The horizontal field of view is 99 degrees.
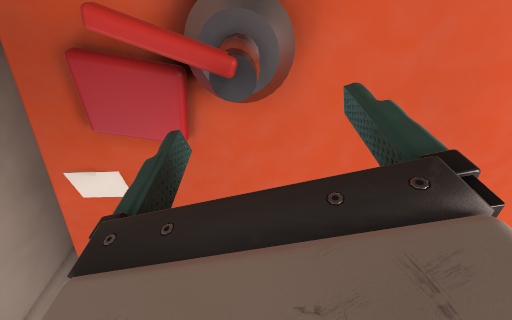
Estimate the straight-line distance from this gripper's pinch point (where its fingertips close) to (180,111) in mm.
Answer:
142

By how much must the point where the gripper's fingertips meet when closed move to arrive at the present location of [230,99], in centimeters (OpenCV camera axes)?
(-2.1, -1.6, 0.5)

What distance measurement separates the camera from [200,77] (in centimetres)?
20.7

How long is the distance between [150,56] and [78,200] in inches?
12.49

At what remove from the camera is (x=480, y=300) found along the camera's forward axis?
0.116ft

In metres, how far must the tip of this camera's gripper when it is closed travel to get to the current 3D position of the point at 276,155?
0.174

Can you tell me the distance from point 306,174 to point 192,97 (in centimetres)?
20.2

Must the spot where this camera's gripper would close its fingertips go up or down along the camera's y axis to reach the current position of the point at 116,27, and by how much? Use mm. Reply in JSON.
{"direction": "up", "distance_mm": 48}

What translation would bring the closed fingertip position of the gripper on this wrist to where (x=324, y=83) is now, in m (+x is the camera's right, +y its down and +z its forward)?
(0.076, -0.061, 0.102)

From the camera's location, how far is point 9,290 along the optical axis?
4.192ft

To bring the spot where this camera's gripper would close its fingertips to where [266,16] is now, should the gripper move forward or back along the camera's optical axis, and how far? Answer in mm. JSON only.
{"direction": "forward", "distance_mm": 20}

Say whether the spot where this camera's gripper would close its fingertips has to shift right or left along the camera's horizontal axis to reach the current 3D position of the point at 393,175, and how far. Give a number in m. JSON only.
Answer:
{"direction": "right", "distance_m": 0.034}

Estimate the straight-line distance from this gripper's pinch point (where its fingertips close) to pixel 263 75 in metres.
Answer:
0.069

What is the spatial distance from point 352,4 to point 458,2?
0.318ft

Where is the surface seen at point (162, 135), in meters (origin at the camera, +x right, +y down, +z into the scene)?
(-0.118, -0.031, 0.277)

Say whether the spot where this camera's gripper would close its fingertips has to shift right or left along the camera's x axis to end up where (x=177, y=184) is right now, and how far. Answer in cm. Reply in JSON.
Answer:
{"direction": "left", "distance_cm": 5.1}

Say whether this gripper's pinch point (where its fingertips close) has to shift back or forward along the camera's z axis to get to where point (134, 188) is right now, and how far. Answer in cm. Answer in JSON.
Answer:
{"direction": "back", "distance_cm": 3.9}

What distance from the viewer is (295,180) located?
1.162 feet

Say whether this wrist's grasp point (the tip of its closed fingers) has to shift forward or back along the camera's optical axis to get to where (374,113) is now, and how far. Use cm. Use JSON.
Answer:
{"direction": "back", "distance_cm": 4.6}

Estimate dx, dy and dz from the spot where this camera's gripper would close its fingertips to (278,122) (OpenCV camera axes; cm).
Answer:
(2.7, -2.2, 13.5)
